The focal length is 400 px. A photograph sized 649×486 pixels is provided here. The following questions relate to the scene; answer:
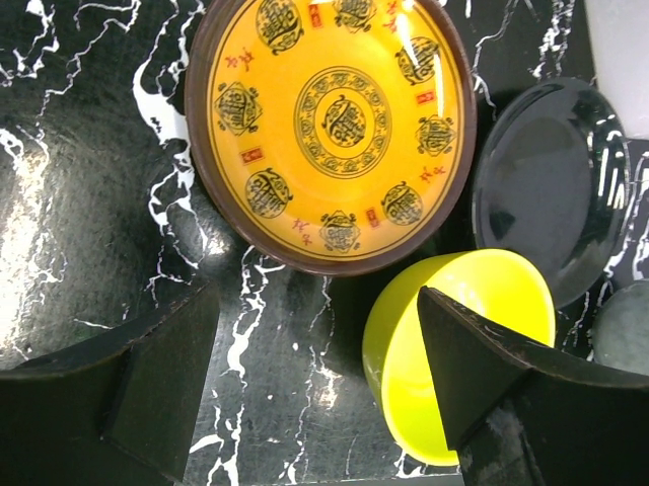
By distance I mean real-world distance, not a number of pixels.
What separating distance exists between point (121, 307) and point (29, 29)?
113 millimetres

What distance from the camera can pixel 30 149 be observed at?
0.15 meters

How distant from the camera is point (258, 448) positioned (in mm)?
211

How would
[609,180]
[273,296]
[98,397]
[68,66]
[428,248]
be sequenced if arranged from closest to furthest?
[98,397] → [68,66] → [273,296] → [428,248] → [609,180]

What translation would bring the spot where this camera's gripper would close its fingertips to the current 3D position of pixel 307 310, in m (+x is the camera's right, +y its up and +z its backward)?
(-0.008, -0.015, -0.062)

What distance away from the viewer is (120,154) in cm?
16.4

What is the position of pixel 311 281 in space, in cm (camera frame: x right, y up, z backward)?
(-0.7, -1.9, -21.0)

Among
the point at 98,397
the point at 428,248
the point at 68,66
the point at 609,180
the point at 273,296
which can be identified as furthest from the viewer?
the point at 609,180

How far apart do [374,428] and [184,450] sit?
15.7cm

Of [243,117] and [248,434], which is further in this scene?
[248,434]

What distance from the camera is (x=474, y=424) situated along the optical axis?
9.9 cm

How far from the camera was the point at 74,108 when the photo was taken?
155 millimetres

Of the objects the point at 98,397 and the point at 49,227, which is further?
the point at 49,227

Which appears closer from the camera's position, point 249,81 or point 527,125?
point 249,81

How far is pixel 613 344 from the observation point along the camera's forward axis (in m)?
0.29

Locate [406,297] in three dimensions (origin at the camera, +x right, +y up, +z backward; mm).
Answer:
(36, -23, -180)

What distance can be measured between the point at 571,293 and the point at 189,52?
285mm

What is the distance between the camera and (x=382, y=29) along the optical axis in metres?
0.20

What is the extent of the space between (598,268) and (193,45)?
0.30 metres

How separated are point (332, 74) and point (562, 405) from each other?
173mm

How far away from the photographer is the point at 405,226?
0.21 m

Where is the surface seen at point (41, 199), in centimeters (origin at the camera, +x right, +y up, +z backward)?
(-11.3, 1.9, -15.5)

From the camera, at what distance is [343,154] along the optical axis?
0.657 feet

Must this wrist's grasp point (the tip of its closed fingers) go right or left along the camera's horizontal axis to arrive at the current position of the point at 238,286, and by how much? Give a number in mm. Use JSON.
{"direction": "left", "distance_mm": 41}

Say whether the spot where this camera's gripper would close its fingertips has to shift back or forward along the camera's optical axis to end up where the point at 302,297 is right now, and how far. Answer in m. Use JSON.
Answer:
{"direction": "forward", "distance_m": 0.059}

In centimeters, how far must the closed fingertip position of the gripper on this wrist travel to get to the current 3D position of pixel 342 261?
5.2

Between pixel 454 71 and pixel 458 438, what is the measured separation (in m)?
0.18
